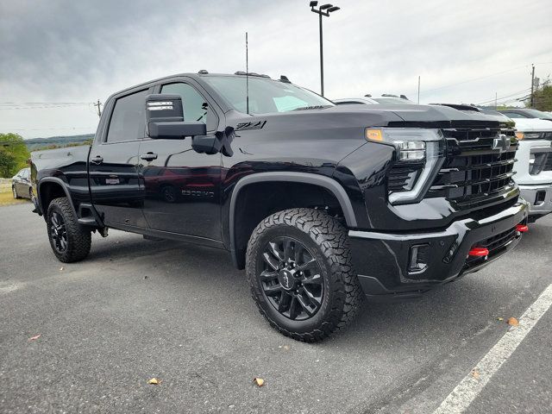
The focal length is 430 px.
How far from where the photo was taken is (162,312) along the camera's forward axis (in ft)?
11.3

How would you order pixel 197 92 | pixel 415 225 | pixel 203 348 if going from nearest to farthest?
pixel 415 225
pixel 203 348
pixel 197 92

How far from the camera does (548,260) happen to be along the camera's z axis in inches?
173

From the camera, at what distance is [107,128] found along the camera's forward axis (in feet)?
15.4

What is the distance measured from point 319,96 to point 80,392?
3337 millimetres

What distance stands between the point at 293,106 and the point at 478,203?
1752 millimetres

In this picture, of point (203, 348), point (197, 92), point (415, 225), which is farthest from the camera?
point (197, 92)

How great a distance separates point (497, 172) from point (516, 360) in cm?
118

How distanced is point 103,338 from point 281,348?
4.10 feet

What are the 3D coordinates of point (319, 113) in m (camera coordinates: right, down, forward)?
(0.27, -0.57, 2.63)

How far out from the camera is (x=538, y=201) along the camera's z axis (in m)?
4.54

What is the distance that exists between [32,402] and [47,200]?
386 cm

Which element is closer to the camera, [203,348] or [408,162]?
[408,162]

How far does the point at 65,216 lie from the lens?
4922 mm

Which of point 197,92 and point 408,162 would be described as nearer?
point 408,162

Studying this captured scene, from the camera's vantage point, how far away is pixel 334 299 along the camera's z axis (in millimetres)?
2561

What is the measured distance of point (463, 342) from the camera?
9.00ft

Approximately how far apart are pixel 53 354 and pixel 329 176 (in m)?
2.09

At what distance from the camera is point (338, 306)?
257cm

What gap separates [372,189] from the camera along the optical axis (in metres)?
2.34

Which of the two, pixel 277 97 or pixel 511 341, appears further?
pixel 277 97

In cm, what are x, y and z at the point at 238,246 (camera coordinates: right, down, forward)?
(-28, 29, 318)

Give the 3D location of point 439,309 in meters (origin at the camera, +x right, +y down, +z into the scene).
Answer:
(1.25, 0.78, 3.30)
